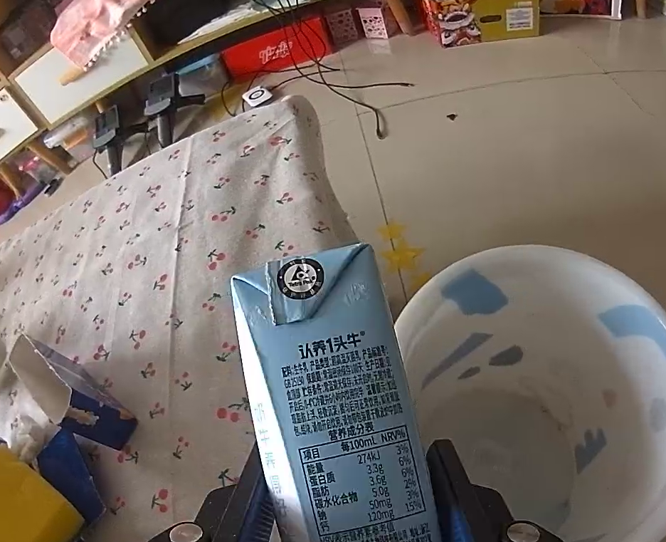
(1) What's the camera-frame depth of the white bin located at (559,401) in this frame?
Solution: 32.6cm.
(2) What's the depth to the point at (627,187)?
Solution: 60.8cm.
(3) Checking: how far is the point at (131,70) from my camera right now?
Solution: 98.6cm.
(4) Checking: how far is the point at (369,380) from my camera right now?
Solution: 9.6cm.
